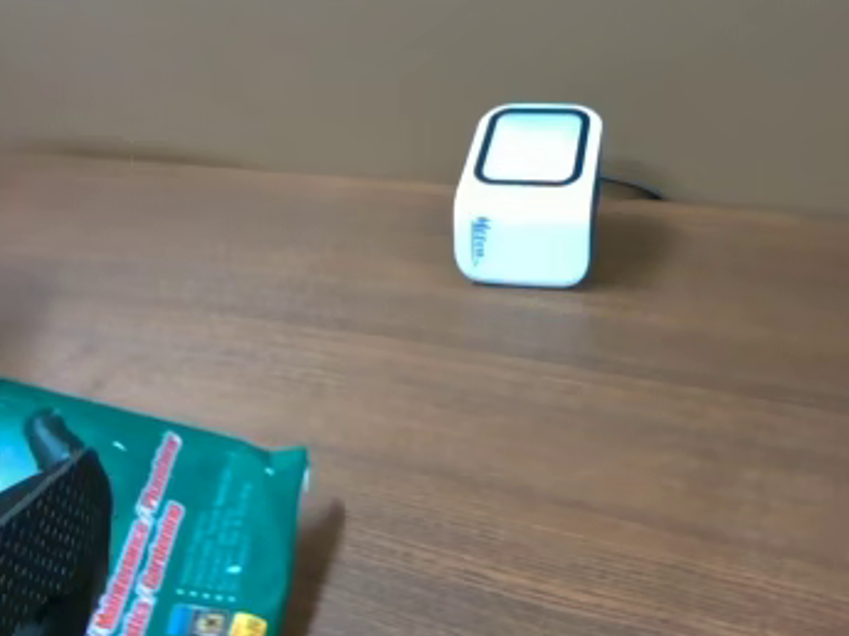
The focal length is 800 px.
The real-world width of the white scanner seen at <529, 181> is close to 9.0 centimeters.
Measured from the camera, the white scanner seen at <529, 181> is 52.5 centimeters away.
